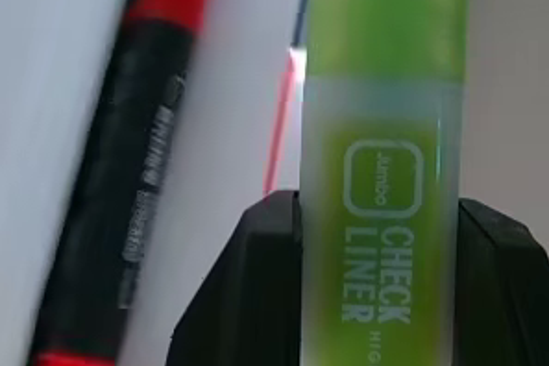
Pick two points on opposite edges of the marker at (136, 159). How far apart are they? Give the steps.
Real size ≈ 2.0 cm
Edge pixels: (86, 147), (165, 167)
Size in pixels = √((165 - 86)² + (167 - 147)²) = 81 px
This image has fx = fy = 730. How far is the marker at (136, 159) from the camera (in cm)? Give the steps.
Distance from the camera = focal length · real size / size in pixels = 730 · 2.0 / 81 = 18.0 cm
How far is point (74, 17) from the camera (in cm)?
18.8
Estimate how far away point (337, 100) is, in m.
0.109
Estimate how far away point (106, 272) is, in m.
0.172
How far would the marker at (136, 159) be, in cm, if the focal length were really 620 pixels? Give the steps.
Distance from the camera = focal length · real size / size in pixels = 620 · 2.0 / 81 = 15.3 cm
